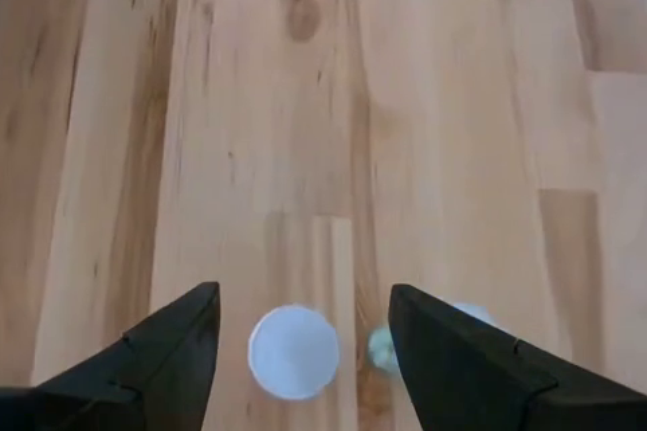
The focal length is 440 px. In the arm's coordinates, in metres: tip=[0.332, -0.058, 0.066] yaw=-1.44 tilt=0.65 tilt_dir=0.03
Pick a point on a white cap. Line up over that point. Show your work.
White cap: pixel (293, 347)
Spot straight below the gripper: (304, 312)
Offset right in the image ≈ -0.003 m
Offset up in the image ≈ -0.011 m
Image right, in the arm's axes = (cos(yaw), sin(yaw)) = (cos(-1.44), sin(-1.44)) = (0.130, -0.991)
Image up, in the arm's axes = (-sin(yaw), cos(yaw)) = (0.991, 0.130)
Move = offset right · image right + offset up · image up = -0.003 · (0.130, -0.991) + (-0.011) · (0.991, 0.130) = (-0.011, 0.002) m
Target = tip + move = (0.332, -0.058) + (-0.011, 0.002) = (0.321, -0.056) m
Length of the move = √((-0.011)² + 0.002²) = 0.011 m
Lined up already (within 0.02 m)? 0.011 < 0.02, so yes
